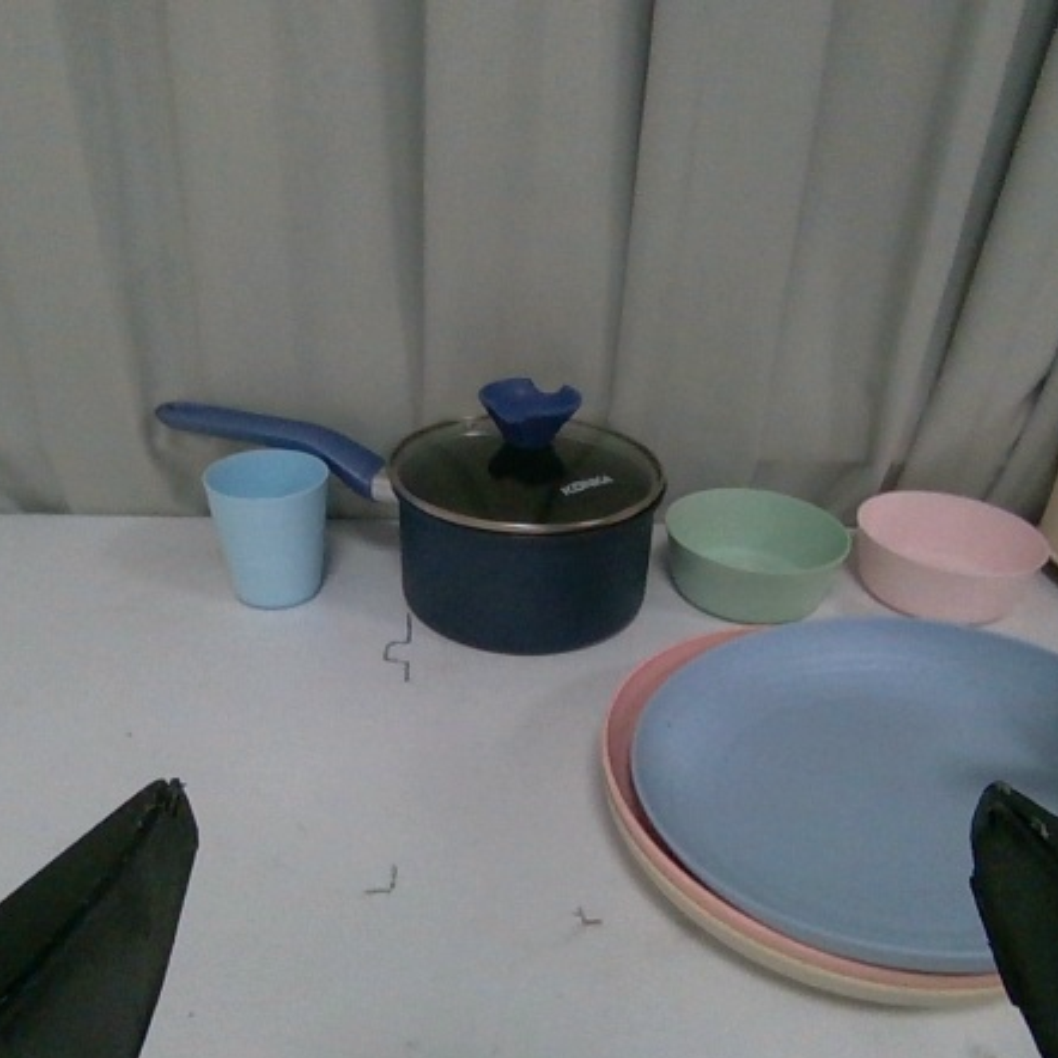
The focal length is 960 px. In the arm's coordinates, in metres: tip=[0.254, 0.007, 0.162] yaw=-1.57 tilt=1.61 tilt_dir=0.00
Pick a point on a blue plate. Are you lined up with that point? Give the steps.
Blue plate: pixel (815, 764)
Where the gripper would land if lowered straight down: below the image
Gap right in the image ≈ 0.171 m
Gap up in the image ≈ 0.298 m
Image right, in the arm's axes = (cos(yaw), sin(yaw)) = (cos(-1.57), sin(-1.57)) = (0.001, -1.000)
Image up, in the arm's axes = (-sin(yaw), cos(yaw)) = (1.000, 0.001)
Move = gap right × image right + gap up × image up = 0.171 × (0.001, -1.000) + 0.298 × (1.000, 0.001) = (0.298, -0.171) m
Target = tip + move = (0.254, 0.007) + (0.298, -0.171) = (0.552, -0.164) m
Length of the move = √(0.298² + (-0.171)²) = 0.344 m
Lined up (within 0.02 m)? 0.344 ≥ 0.02, so no
